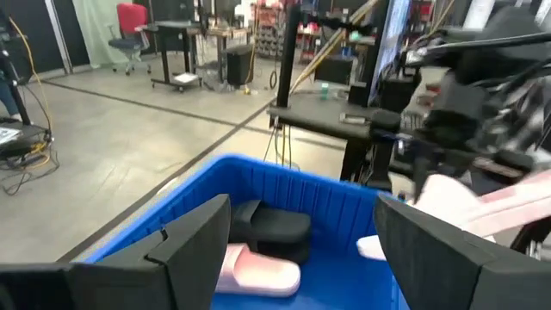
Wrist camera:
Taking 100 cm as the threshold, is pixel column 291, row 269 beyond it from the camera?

nope

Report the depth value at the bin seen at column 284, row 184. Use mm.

about 645 mm

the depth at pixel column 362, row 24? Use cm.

about 109.5 cm

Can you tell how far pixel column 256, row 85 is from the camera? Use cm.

about 472.6 cm

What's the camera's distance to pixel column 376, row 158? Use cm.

about 72.3 cm

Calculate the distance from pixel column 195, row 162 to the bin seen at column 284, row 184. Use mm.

about 2093 mm

